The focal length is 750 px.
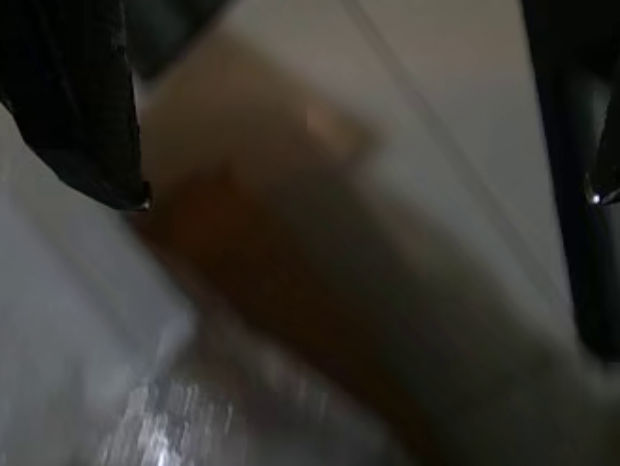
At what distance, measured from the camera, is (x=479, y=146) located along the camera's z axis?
83.7cm

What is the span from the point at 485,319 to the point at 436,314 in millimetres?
58

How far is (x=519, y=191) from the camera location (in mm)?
840

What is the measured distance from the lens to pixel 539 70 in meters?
0.793

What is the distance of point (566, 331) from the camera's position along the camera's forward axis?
0.861m

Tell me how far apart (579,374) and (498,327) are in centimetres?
10.9

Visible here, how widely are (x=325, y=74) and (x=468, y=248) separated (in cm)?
25.8

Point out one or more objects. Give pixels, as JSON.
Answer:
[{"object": "brown box", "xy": [249, 257]}]

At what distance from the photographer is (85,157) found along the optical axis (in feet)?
0.301

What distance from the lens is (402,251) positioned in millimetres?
897

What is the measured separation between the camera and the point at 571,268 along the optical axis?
844 mm

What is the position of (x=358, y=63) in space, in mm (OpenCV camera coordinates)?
(54, -184, 840)

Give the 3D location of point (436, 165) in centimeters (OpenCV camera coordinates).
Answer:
(14.2, -7.5, 85.6)

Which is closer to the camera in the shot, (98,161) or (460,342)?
(98,161)

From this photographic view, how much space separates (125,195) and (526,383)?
85.7 cm

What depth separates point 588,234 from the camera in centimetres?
82.4

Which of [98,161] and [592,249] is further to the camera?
[592,249]
